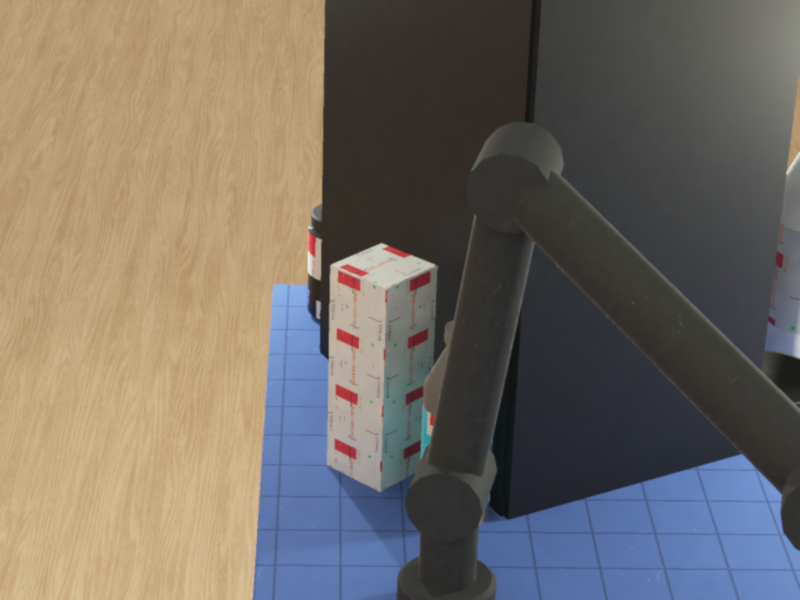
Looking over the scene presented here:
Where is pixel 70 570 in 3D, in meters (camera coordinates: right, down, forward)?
(-0.461, 0.378, 2.776)

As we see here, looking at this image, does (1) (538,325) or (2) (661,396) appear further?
(2) (661,396)

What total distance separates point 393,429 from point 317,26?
3333mm

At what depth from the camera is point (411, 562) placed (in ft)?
5.291

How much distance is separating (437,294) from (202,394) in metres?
1.528

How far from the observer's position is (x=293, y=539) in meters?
1.702

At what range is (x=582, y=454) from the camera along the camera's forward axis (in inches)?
69.03

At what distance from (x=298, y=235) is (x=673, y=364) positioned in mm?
2555

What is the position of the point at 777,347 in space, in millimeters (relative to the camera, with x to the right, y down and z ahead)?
(384, 48, 2016)

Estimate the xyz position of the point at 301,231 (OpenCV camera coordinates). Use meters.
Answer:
(-0.191, -0.133, 3.847)

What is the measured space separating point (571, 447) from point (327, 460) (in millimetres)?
228

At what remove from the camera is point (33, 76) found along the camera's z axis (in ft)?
15.066

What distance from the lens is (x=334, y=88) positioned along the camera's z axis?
1.872 metres

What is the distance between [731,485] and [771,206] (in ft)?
0.850

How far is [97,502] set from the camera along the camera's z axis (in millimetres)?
2938

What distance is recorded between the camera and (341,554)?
168.3 cm

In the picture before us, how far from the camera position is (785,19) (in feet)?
5.467

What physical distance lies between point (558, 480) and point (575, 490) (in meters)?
0.025

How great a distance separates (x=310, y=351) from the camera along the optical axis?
2017mm

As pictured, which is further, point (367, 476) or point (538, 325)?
point (367, 476)
